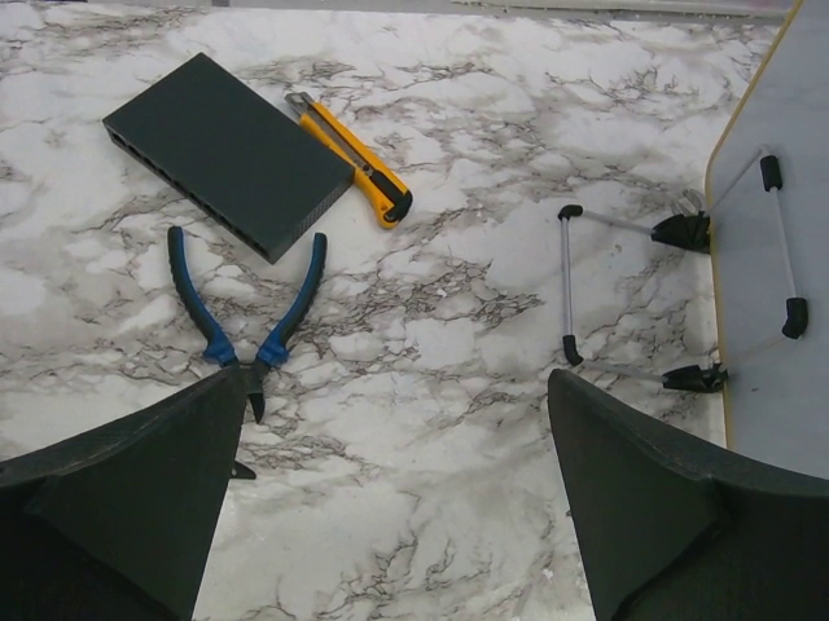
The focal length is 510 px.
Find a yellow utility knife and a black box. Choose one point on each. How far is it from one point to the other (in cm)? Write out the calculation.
Yellow utility knife: at (390, 197), depth ≈ 41.1 cm
Black box: at (200, 128), depth ≈ 38.4 cm
Offset in the image plane ≈ 15.1 cm
Depth offset = 41.1 - 38.4 = 2.7 cm
Distance = √(offset in the image plane² + depth offset²) = √(15.1² + 2.7²) = 15.3 cm
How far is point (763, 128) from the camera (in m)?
0.40
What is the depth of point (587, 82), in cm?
54.2
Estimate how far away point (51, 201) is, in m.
0.36
